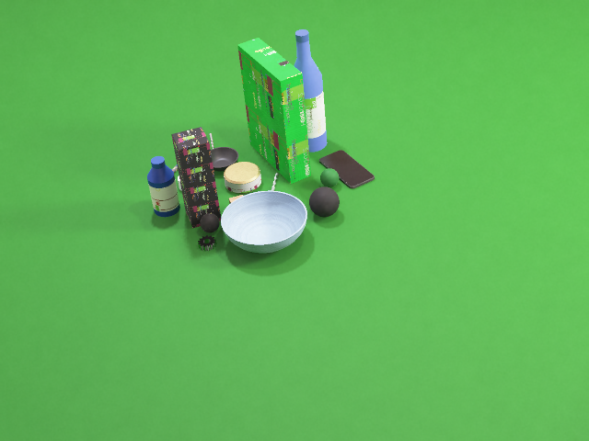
[request] What length does the box seen at 196,175 have? In m, please. Roughly is fine. Answer in JSON.
[reply] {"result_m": 0.2}
[request] Could a parallel gripper set to 0.03 meters close around the box seen at 196,175? Answer in JSON.
[reply] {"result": false}
